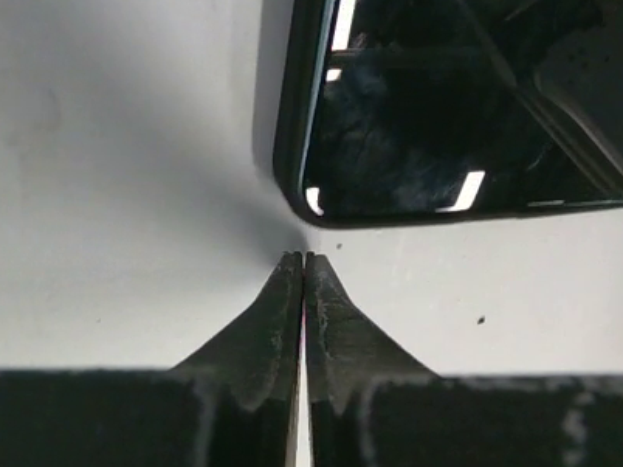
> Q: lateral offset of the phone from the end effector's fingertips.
Right by 4.5 centimetres
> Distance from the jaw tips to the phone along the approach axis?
2.0 centimetres
